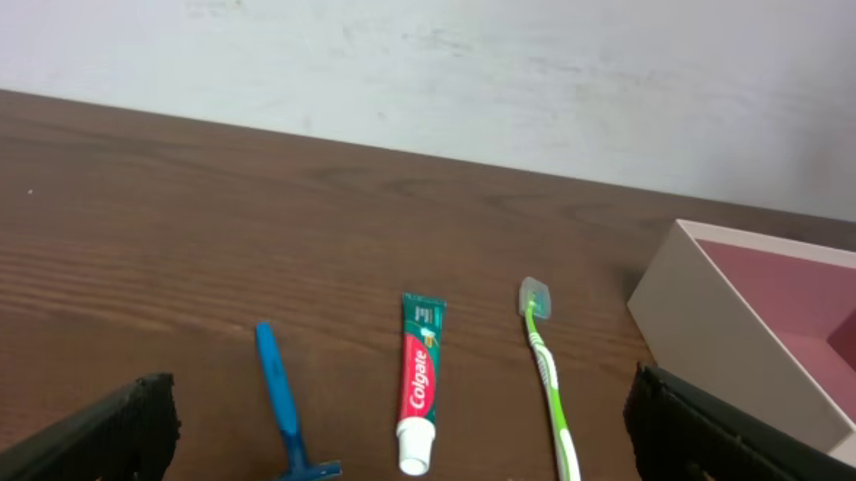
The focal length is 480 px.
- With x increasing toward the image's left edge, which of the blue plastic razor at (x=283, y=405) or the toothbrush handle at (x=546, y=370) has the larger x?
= the blue plastic razor
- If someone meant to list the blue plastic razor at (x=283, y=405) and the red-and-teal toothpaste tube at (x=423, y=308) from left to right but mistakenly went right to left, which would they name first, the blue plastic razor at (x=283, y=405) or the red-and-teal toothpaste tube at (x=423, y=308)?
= the red-and-teal toothpaste tube
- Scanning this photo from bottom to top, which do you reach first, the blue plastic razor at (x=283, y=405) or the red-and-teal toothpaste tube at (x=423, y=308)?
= the blue plastic razor
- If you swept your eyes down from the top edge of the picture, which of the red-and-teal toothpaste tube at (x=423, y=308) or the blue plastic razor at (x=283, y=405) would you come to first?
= the red-and-teal toothpaste tube
